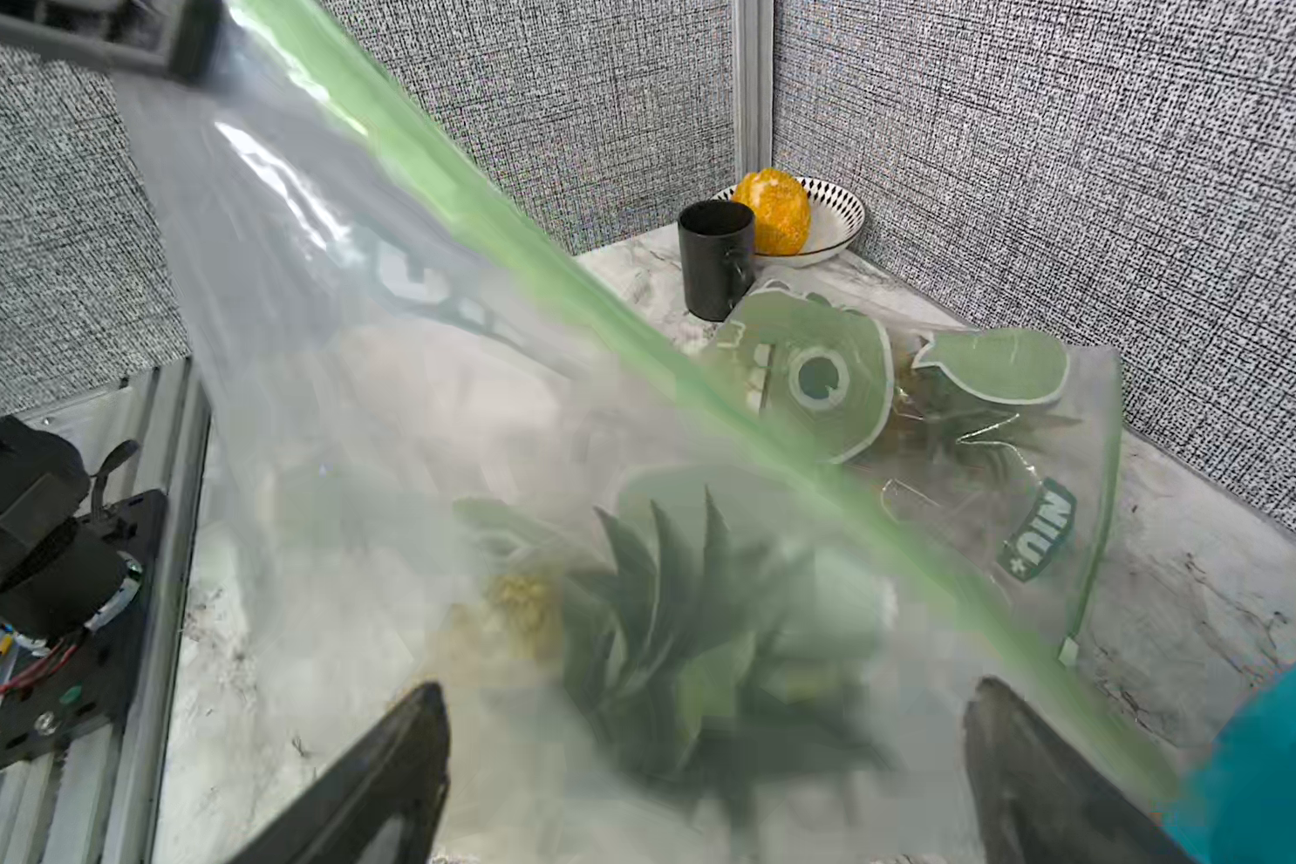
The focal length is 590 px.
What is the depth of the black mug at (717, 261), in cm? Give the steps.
Physical size ≈ 7.4 cm
Opposite edges: (681, 261), (752, 261)
Apparent size = 752 - 681 = 71 px
Distance from the camera = focal length × physical size / apparent size = 590 × 7.4 / 71 = 61.5 cm
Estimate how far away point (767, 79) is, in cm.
82.1
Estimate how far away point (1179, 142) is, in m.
0.44
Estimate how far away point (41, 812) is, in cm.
34.1
